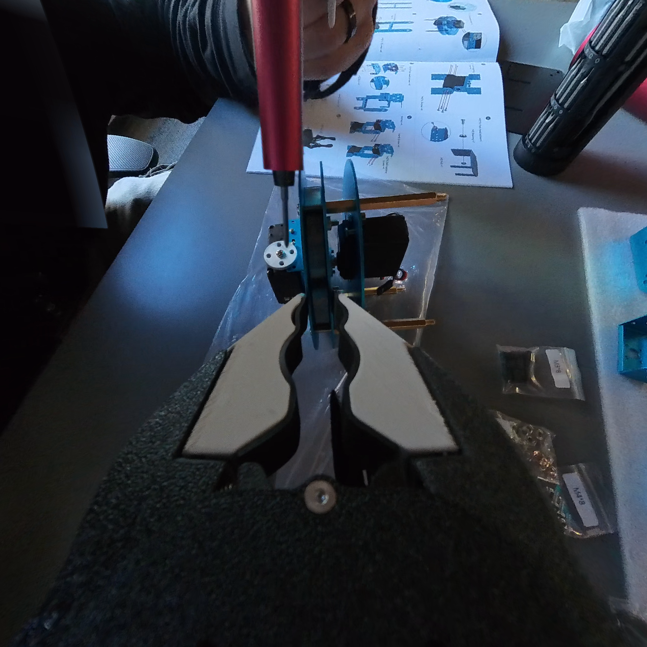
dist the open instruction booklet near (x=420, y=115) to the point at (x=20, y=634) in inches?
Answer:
21.6in
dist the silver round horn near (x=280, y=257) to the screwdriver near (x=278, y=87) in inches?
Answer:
2.9in
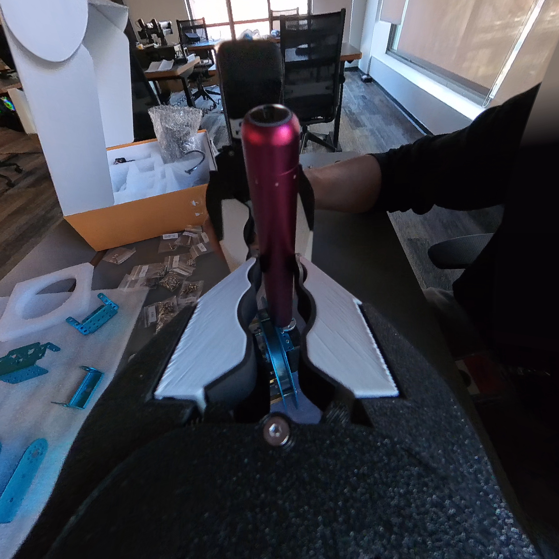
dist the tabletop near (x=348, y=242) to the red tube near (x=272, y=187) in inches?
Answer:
15.2in
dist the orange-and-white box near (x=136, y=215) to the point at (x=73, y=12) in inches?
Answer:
10.2in
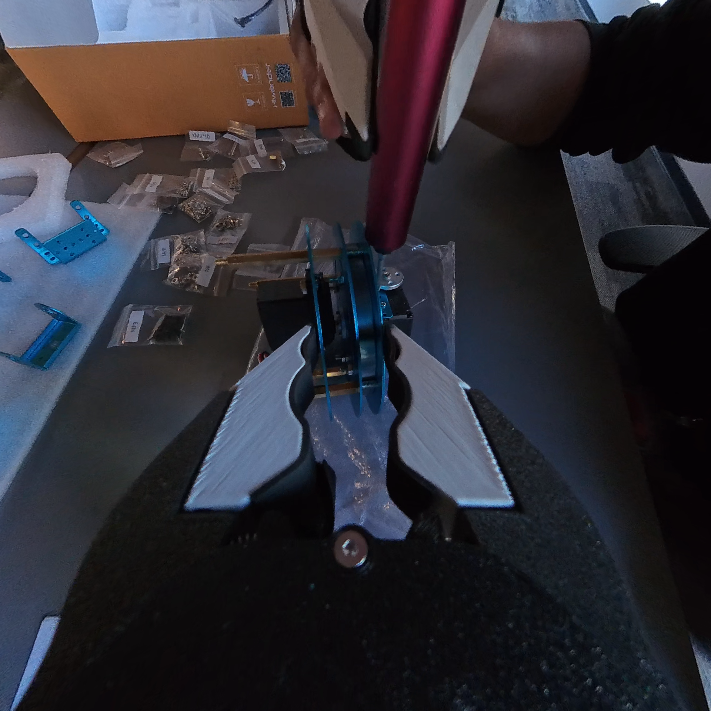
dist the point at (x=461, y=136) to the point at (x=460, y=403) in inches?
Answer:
17.6in
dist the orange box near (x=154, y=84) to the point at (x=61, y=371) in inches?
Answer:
12.9in
